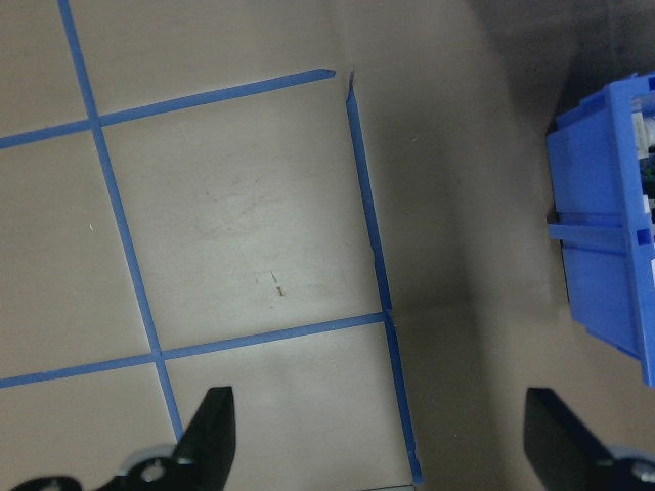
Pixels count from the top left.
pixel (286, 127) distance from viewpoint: 0.444 m
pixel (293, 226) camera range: 0.460 m
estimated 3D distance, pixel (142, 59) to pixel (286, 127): 0.145 m
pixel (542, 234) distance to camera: 0.454 m
